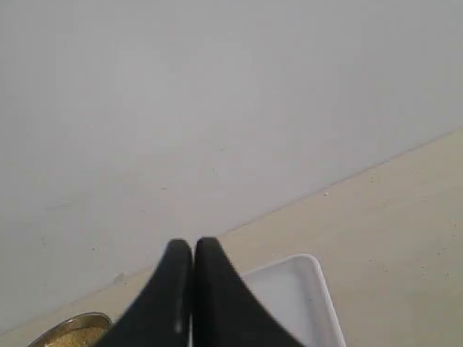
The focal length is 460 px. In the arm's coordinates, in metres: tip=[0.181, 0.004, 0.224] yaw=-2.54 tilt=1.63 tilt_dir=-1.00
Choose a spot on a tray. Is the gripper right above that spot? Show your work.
Tray: at (295, 303)
Going straight down, the gripper lands: below the picture
Gap right in the picture ≈ -0.004 m
Gap up in the picture ≈ 0.311 m
Picture right, in the arm's axes = (cos(yaw), sin(yaw)) = (cos(-2.54), sin(-2.54)) = (-0.824, -0.566)
Picture up, in the arm's axes = (-sin(yaw), cos(yaw)) = (0.566, -0.824)
Move = gap right * picture right + gap up * picture up = -0.004 * (-0.824, -0.566) + 0.311 * (0.566, -0.824) = (0.179, -0.254) m
New position = tip + move = (0.181, 0.004) + (0.179, -0.254) = (0.360, -0.250) m
Distance to move = sqrt(0.179^2 + (-0.254)^2) = 0.311 m
Lined up (within 0.02 m)? 0.311 >= 0.02, so no
